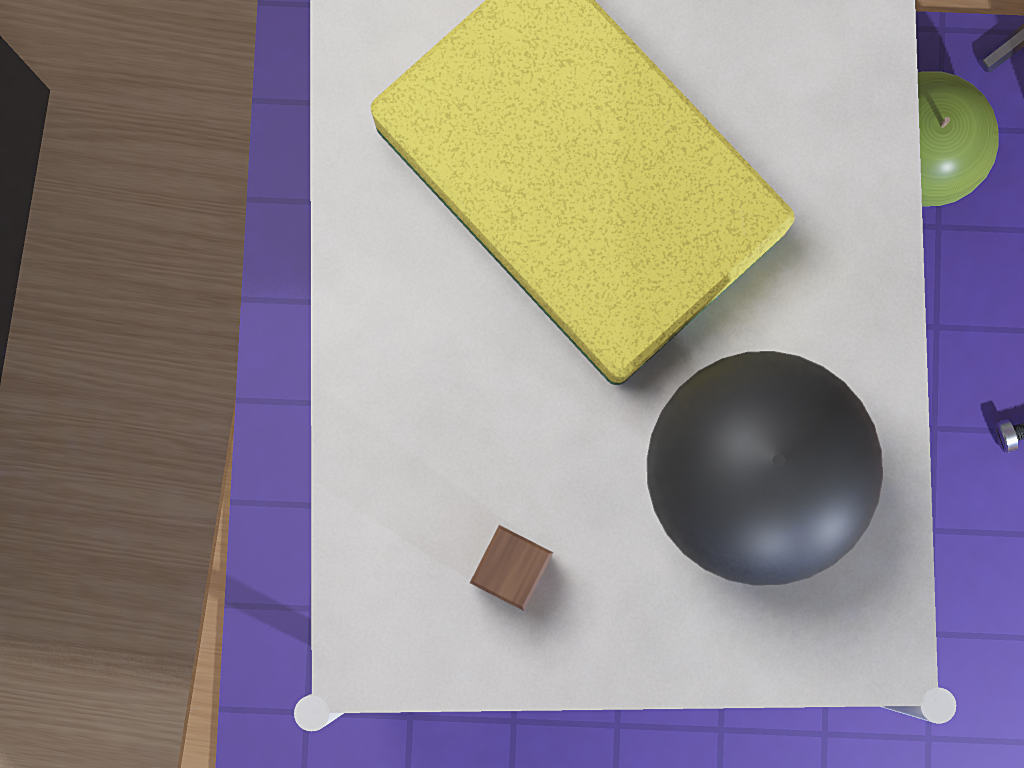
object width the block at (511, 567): 1.7 cm
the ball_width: 6.5 cm
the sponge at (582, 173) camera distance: 60.0 cm
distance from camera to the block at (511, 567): 58.9 cm
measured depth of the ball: 55.2 cm
